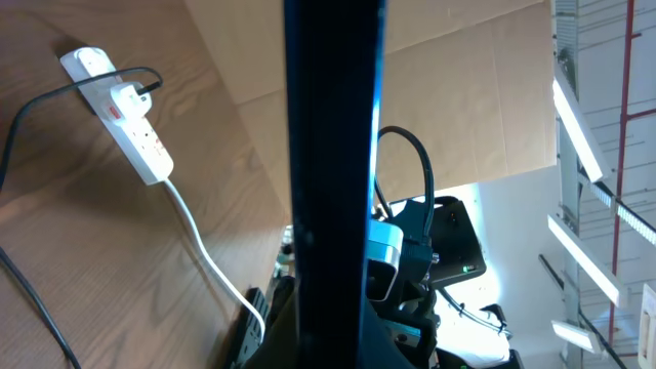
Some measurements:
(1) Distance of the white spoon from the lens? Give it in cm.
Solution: white spoon not visible
